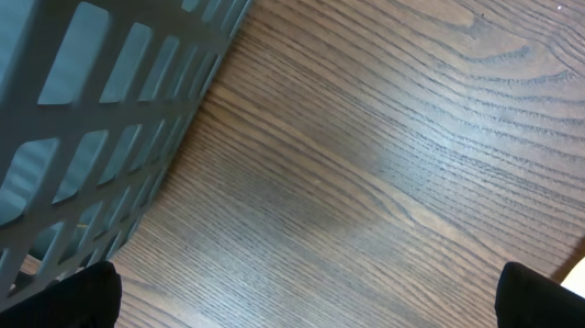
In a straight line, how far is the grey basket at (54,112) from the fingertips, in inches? 3.0
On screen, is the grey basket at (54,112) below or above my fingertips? above
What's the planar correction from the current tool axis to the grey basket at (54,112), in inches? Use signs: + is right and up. (-2.5, 1.7)
